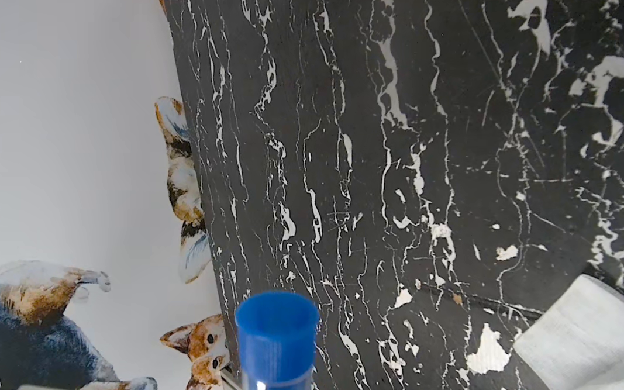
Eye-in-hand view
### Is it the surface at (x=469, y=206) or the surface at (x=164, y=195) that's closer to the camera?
surface at (x=469, y=206)

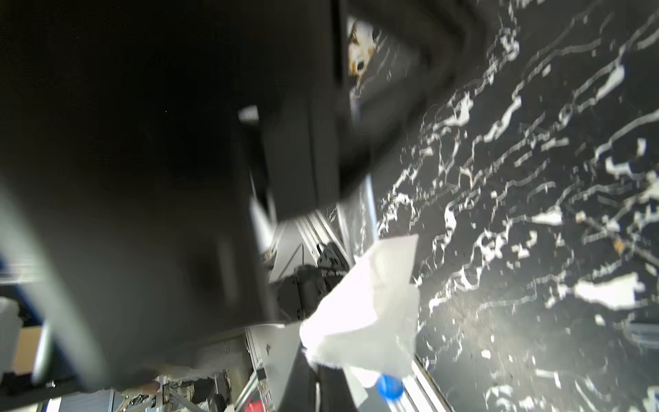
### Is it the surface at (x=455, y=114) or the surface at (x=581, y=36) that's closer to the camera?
surface at (x=581, y=36)

